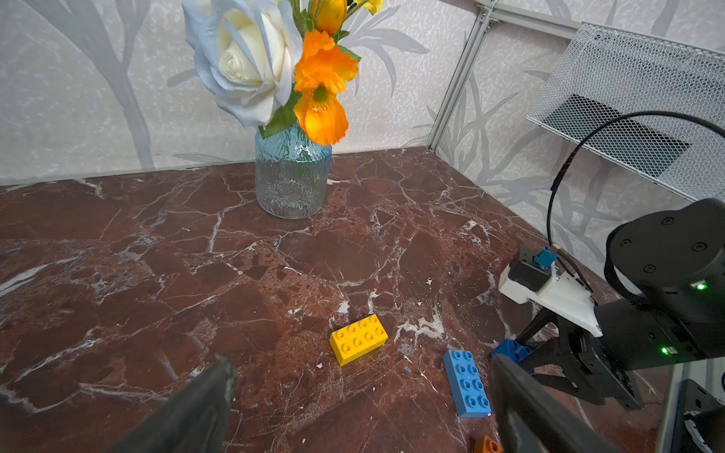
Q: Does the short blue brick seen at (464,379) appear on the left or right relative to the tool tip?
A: right
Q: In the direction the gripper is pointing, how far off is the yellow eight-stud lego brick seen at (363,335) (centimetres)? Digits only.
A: 15.6
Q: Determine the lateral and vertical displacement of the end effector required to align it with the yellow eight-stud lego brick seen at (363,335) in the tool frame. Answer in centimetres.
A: 0.3 to the right; 16.4 down
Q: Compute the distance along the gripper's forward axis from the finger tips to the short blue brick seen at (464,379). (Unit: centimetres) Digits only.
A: 12.6
